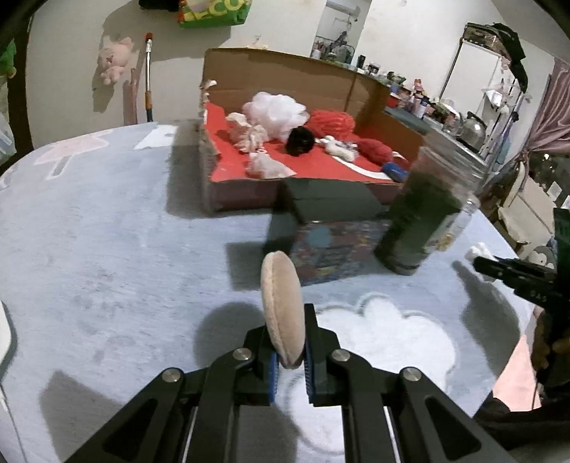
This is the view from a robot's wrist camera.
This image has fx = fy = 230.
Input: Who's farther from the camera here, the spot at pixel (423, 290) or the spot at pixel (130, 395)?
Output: the spot at pixel (423, 290)
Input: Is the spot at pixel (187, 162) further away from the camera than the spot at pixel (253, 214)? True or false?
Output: true
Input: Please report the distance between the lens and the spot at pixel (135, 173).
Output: 21.9 cm
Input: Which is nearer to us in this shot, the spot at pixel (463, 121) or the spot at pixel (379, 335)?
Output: the spot at pixel (379, 335)
